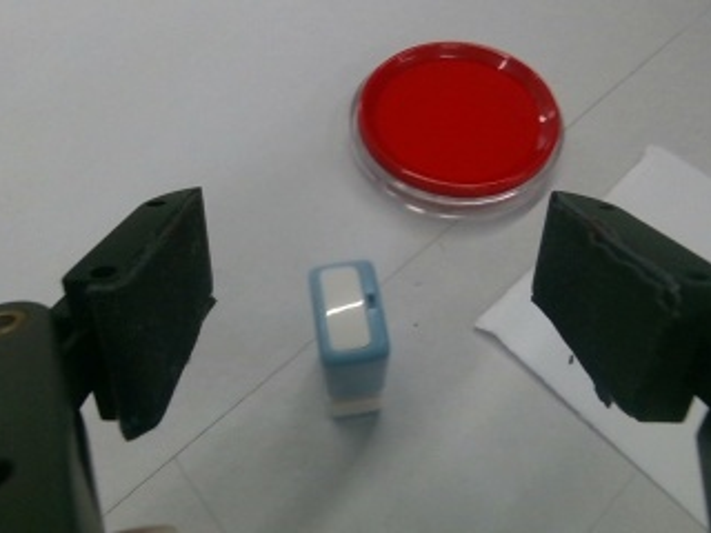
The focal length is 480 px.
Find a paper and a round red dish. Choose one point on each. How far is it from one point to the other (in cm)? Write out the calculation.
Paper: pixel (665, 194), depth: about 17.9 cm
Round red dish: pixel (458, 116), depth: about 18.3 cm
Difference across the image: about 8.2 cm
Depth difference = 18.3 - 17.9 = 0.4 cm
Total distance = sqrt(difference across the image^2 + depth difference^2) = sqrt(8.2^2 + 0.4^2) = 8.2 cm
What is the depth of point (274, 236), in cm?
17.5
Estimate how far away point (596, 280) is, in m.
0.090
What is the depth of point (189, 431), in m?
0.145
